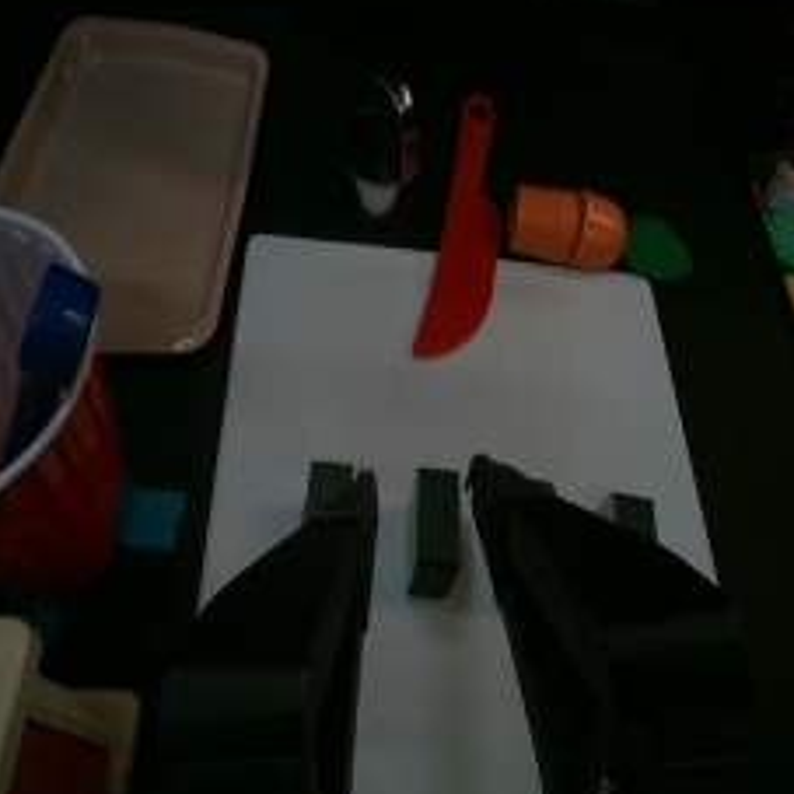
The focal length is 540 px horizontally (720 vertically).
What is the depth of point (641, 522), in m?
0.247
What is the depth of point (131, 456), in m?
0.269
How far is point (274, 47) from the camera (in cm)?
39.8
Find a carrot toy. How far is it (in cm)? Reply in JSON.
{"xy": [568, 225], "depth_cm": 33.2}
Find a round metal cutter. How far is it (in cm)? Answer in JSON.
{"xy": [386, 117], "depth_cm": 31.0}
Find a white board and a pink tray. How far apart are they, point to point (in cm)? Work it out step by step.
White board: at (561, 390), depth ≈ 31.2 cm
Pink tray: at (141, 162), depth ≈ 34.2 cm
Offset in the image plane ≈ 28.2 cm
Depth offset = 34.2 − 31.2 = 3.0 cm
Straight-line distance = √(offset in the image plane² + depth offset²) = √(28.2² + 3.0²) = 28.4 cm
